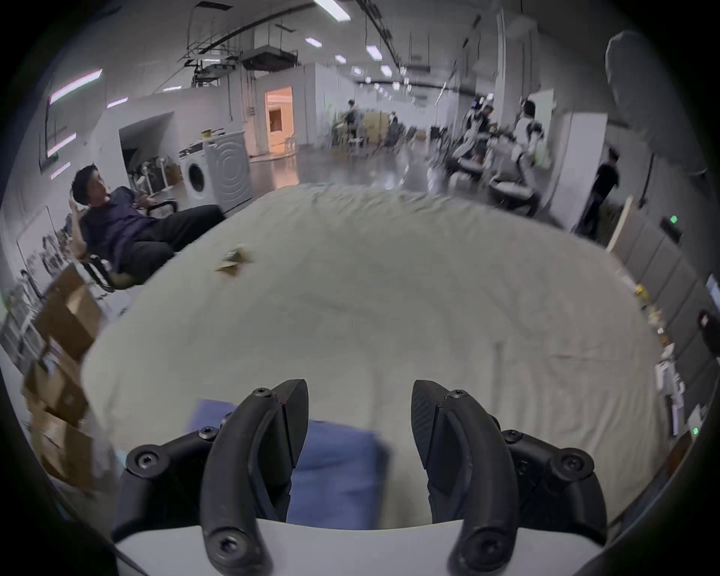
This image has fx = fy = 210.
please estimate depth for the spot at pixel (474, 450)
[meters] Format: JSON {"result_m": 0.050}
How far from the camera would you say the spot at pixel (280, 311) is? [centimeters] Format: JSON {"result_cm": 32.9}
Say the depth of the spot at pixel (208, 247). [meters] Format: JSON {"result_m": 0.483}
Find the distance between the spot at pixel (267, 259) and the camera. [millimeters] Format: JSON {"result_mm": 439}
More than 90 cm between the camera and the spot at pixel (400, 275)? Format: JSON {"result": false}
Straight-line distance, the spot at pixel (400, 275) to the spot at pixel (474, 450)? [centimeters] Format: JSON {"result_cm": 37.0}
